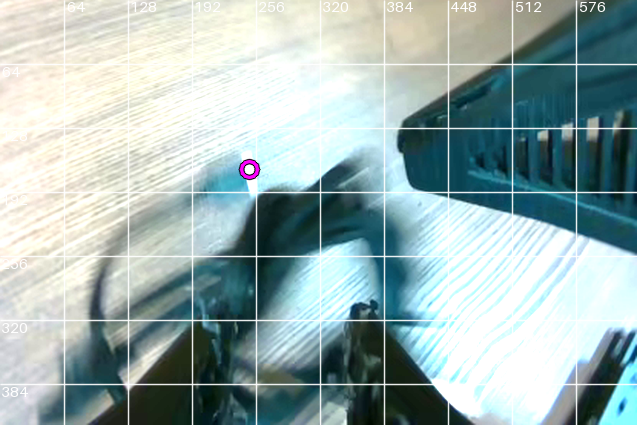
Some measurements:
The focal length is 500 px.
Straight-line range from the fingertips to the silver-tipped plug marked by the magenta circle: 250 millimeters.
